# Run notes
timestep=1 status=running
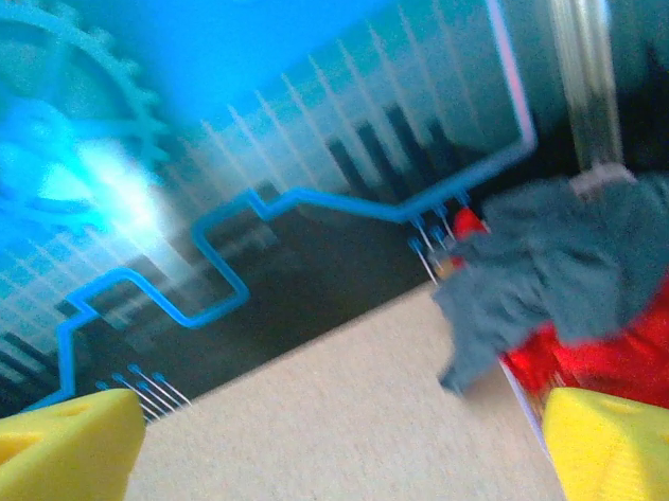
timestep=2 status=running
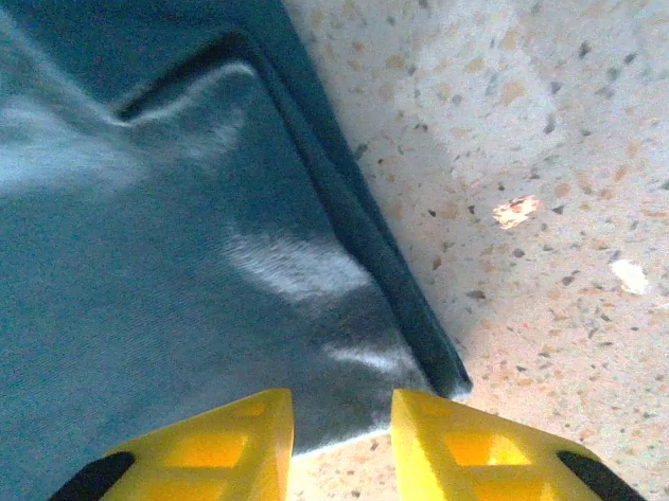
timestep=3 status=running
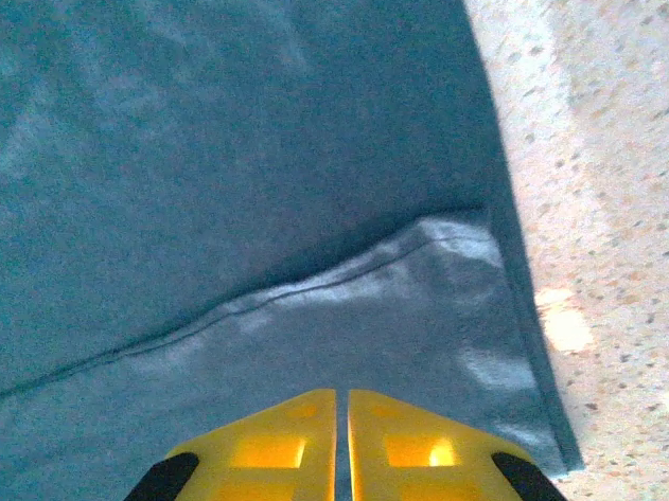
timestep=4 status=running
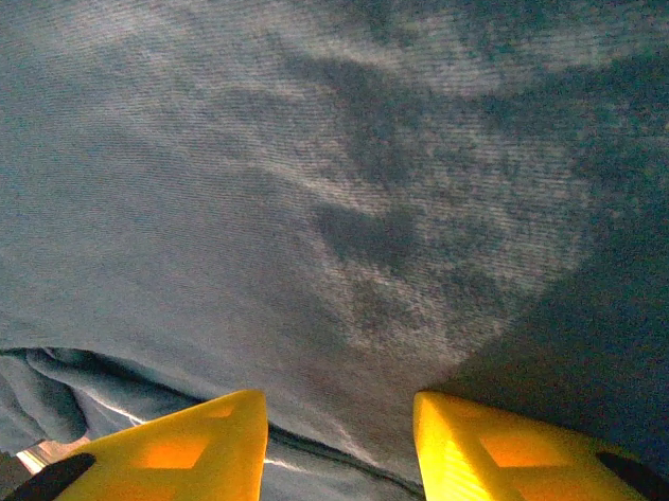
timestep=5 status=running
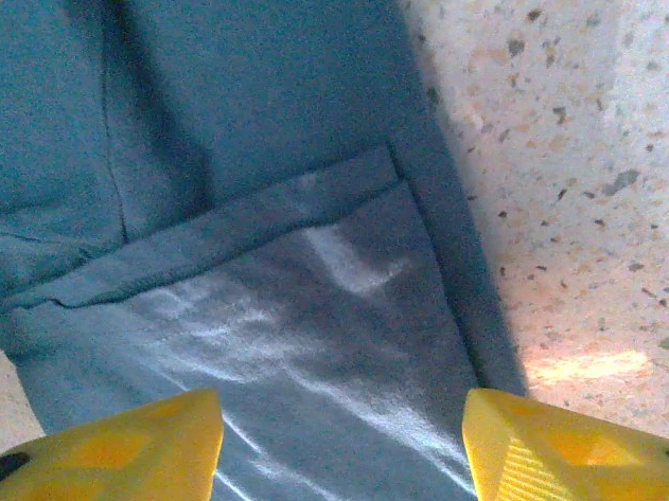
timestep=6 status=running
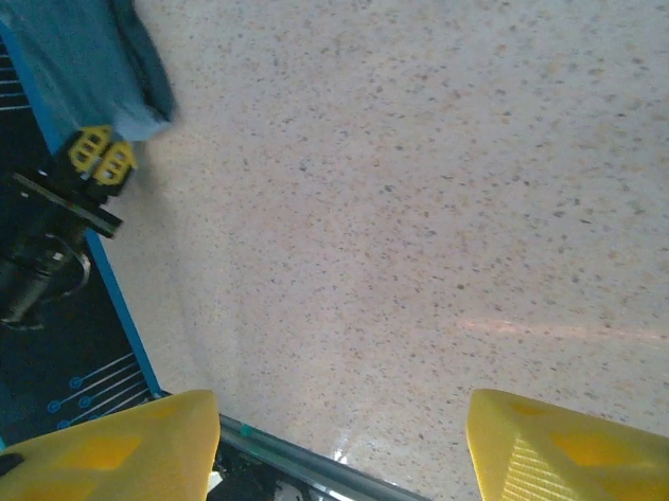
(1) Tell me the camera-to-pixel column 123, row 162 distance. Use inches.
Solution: 15.9 in
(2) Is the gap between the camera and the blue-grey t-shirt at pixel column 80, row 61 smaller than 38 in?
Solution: yes
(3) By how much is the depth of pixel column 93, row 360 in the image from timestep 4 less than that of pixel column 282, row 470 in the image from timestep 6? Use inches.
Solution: 11.2 in
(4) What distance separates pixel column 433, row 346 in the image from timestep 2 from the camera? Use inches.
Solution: 3.9 in
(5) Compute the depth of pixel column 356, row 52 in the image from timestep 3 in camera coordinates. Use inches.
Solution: 5.3 in
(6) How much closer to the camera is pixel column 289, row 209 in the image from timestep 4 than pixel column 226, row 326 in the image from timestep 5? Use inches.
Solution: 2.2 in
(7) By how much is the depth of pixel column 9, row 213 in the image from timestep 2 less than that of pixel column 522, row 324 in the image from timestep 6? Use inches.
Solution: 5.6 in
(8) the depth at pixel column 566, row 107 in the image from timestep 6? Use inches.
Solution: 7.2 in
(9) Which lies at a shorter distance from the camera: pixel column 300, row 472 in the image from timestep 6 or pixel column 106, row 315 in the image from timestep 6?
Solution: pixel column 300, row 472 in the image from timestep 6
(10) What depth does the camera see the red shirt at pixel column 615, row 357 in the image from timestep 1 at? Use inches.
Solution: 13.8 in
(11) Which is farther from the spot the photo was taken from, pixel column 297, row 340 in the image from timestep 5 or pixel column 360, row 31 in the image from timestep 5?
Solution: pixel column 297, row 340 in the image from timestep 5
